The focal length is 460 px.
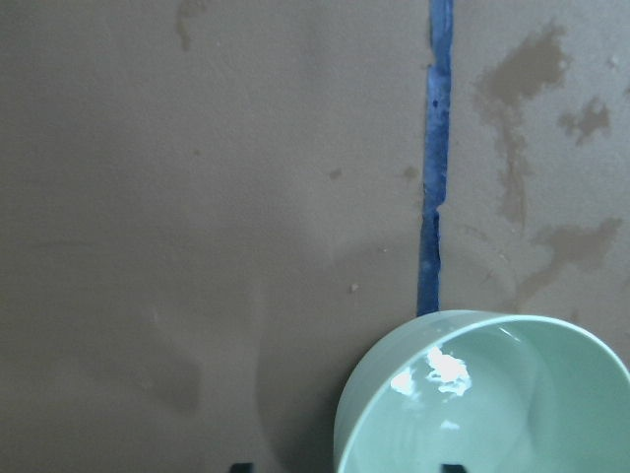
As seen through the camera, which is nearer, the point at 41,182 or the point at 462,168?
the point at 41,182

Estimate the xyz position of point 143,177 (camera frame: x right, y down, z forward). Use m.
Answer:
(-0.061, -0.022, 0.162)

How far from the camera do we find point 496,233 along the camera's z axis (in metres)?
0.20

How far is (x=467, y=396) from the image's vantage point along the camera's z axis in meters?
0.20

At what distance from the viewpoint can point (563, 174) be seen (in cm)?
19.7

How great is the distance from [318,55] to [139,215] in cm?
8.7

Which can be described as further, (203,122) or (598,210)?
(598,210)

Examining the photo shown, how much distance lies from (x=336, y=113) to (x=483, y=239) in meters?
0.08

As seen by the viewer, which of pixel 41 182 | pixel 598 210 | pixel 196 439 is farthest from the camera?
pixel 598 210

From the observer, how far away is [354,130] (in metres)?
0.17

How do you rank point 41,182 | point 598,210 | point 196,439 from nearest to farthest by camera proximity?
point 41,182 < point 196,439 < point 598,210

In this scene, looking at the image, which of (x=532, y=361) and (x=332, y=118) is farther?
(x=532, y=361)

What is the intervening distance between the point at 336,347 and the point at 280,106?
0.319ft

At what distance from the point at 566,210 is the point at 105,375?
0.20 metres

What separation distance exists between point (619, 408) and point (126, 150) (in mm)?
205

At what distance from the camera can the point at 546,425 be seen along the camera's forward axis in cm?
19.9

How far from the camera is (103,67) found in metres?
0.15

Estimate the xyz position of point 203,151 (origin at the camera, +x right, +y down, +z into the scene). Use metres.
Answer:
(-0.040, -0.032, 0.165)

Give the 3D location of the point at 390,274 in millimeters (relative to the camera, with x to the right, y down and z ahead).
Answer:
(31, 14, 188)

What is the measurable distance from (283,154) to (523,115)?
0.332 feet

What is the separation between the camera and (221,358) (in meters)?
0.18

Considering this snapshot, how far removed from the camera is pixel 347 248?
18.2 cm

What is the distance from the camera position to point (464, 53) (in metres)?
0.18
